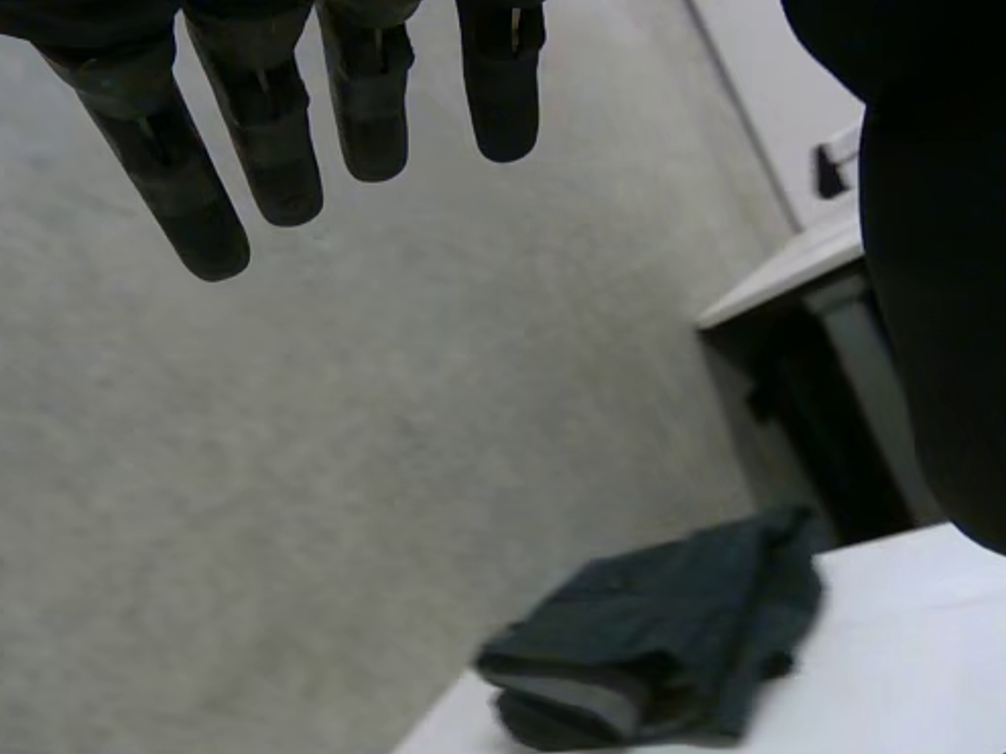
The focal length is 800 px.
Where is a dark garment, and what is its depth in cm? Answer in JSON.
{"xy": [657, 645], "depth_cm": 52.5}
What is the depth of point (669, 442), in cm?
146.3
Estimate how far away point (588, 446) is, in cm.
125.9
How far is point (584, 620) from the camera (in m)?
0.62
